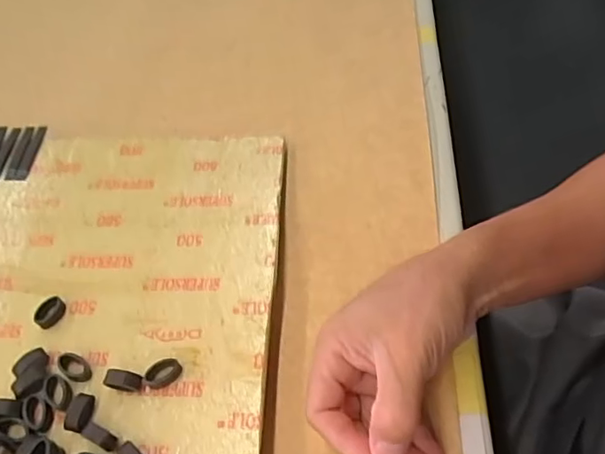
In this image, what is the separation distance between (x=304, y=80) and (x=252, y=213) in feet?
0.522

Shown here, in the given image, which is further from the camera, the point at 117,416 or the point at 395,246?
the point at 395,246

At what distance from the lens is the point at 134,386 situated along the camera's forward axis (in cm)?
32.7

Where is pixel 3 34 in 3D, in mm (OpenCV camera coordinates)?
(-320, -206, 583)

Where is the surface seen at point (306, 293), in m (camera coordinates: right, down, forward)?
(0.002, 0.046, 0.381)

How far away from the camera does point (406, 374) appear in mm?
271

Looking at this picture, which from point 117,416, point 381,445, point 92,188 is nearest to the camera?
point 381,445

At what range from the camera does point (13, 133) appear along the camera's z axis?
0.476 meters

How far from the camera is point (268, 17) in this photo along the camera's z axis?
1.843 ft

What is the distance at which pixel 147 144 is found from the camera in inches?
18.24

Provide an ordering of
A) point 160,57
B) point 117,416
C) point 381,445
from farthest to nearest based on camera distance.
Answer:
point 160,57, point 117,416, point 381,445

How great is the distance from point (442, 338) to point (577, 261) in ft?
0.383

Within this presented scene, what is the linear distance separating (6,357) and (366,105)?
0.332m

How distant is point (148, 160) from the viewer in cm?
44.8

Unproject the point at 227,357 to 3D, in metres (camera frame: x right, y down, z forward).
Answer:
(-0.047, 0.081, 0.339)

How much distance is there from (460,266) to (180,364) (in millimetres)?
178

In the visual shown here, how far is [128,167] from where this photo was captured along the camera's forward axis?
443mm

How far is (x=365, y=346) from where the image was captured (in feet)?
0.953

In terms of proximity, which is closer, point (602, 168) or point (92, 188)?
point (602, 168)

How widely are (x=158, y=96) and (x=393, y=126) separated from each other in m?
0.217

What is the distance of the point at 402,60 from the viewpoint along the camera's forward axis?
19.66 inches

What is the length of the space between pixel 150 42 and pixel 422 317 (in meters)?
0.419

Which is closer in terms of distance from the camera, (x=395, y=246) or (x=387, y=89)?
(x=395, y=246)
